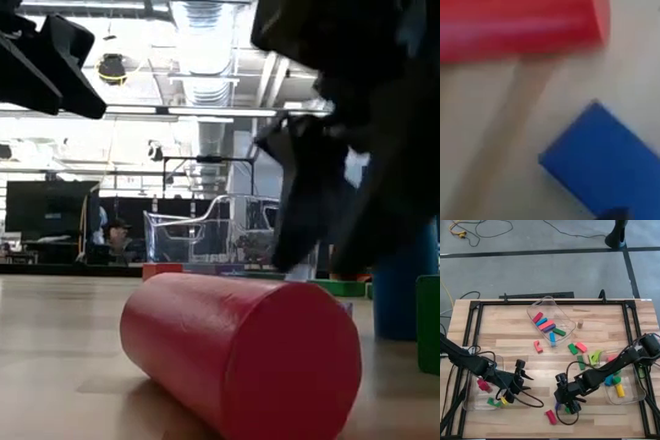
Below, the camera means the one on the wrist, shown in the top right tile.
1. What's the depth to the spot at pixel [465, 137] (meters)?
0.155m
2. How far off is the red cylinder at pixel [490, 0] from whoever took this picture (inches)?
5.4in
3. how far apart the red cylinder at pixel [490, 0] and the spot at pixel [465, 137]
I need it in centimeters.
4.4cm
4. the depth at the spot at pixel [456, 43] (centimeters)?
14.3cm
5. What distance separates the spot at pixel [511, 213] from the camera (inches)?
5.7in
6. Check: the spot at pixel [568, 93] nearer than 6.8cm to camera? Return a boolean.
false
